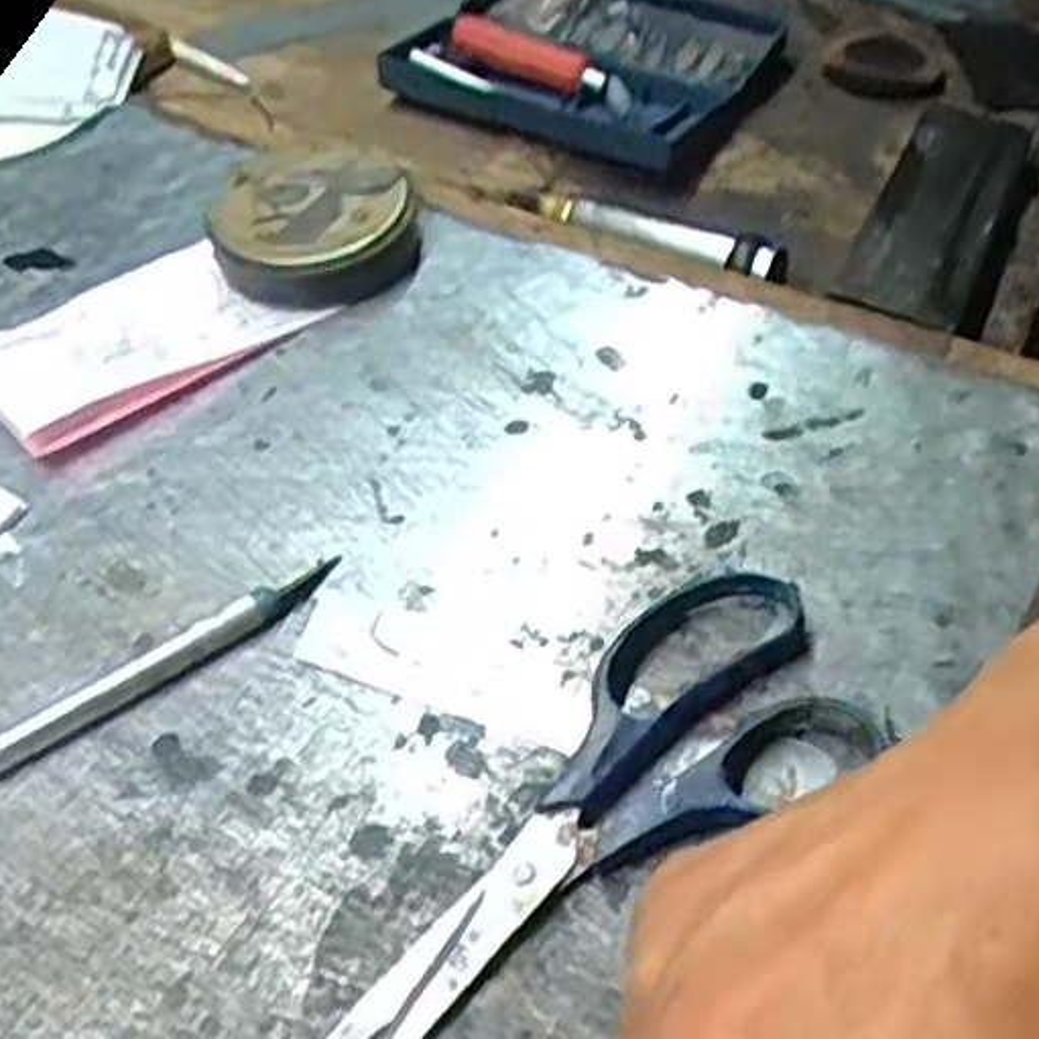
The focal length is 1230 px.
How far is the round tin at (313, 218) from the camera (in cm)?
46.9
